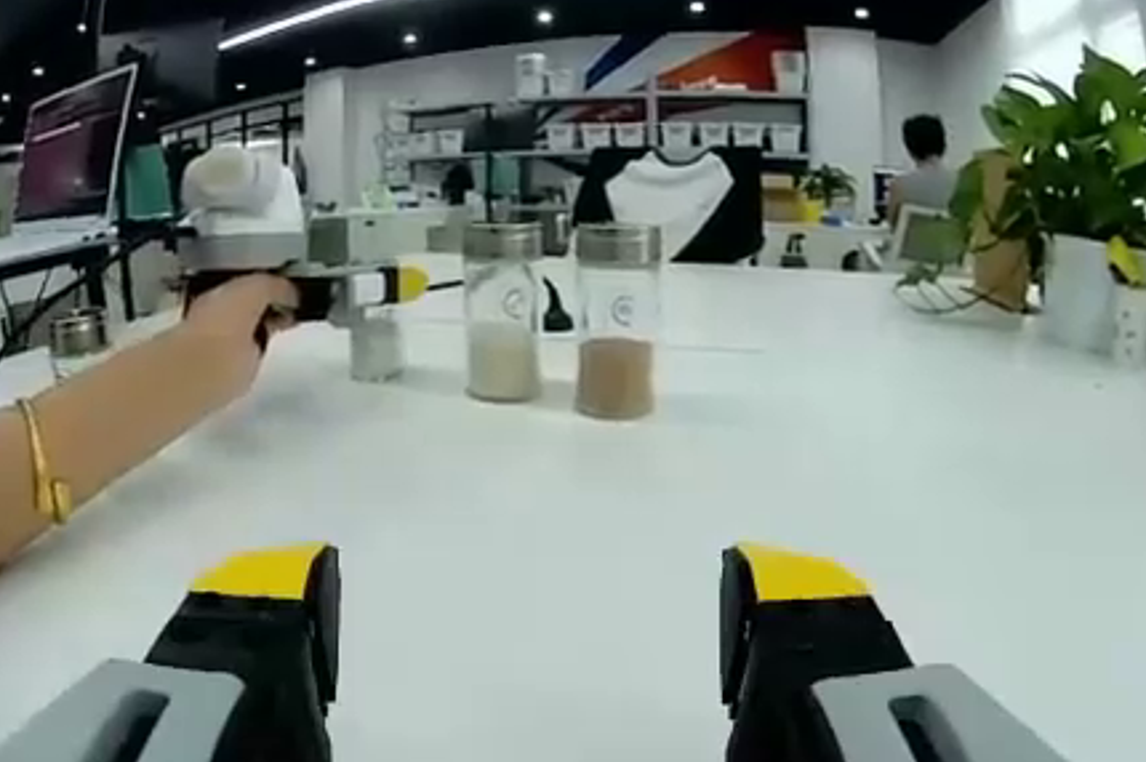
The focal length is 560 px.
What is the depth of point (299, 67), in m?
5.135
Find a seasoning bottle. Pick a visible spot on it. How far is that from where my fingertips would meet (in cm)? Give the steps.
Where the fingertips would meet: at (576, 530), depth ≈ 12.8 cm
Seasoning bottle: at (616, 254), depth ≈ 33.9 cm
Forward = object depth − fingertip depth = 33.9 − 12.8 = 21.1 cm
Right of the fingertips ≈ 4.2 cm
Down from the fingertips ≈ -8.4 cm
Total distance = √(forward² + right² + down²) = √(21.1² + 4.2² + (-8.4)²) = 23.1 cm
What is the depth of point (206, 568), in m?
0.191
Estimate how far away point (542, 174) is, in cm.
554.3
